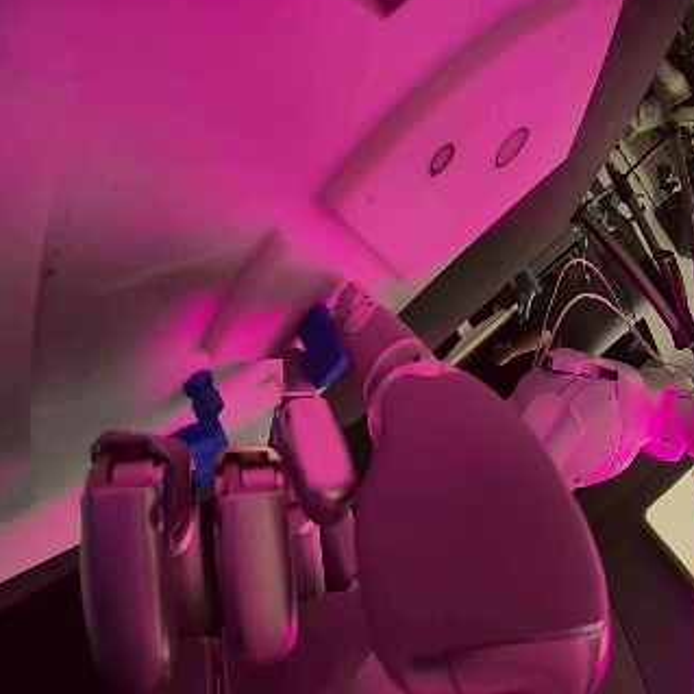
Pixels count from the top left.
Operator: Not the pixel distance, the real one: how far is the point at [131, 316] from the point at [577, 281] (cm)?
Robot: 160.6 cm
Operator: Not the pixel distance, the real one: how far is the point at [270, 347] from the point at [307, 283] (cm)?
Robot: 3.3 cm
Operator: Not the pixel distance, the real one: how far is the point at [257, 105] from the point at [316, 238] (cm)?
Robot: 5.3 cm
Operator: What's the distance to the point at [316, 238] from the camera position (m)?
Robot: 0.113 m
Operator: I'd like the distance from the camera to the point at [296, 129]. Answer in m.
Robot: 0.074 m
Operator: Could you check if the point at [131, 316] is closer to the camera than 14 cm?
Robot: yes
